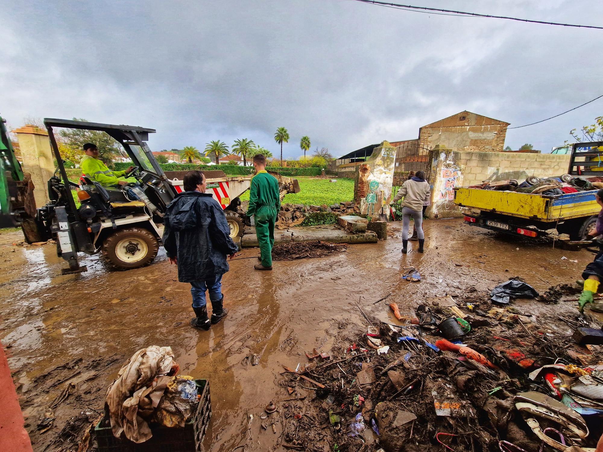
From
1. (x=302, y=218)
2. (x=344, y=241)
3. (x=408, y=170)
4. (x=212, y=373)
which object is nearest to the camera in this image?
(x=212, y=373)

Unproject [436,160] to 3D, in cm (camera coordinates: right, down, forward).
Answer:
(502, -245, 937)

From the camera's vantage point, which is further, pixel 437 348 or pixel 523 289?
pixel 523 289

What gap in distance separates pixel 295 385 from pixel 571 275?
5516mm

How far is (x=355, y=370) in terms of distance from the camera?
234cm

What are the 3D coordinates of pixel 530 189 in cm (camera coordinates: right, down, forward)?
(544, -86, 598)

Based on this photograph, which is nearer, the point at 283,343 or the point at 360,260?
the point at 283,343

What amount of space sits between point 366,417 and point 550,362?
1728 millimetres

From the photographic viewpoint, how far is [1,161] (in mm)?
1308

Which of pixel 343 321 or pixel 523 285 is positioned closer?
pixel 343 321

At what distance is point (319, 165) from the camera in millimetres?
49156

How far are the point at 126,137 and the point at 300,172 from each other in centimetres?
4150

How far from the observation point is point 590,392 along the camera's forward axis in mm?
1738

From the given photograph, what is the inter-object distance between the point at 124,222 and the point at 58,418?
3565mm

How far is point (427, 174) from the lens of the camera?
9.72 meters

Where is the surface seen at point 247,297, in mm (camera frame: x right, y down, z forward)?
(-823, 1096, 3865)

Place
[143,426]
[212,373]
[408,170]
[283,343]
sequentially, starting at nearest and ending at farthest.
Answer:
[143,426] → [212,373] → [283,343] → [408,170]

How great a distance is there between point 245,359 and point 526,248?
7192 mm

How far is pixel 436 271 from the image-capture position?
4844mm

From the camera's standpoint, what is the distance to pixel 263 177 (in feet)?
14.7

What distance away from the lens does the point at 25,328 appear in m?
3.16

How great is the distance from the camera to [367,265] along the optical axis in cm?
517

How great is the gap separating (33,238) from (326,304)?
572 centimetres
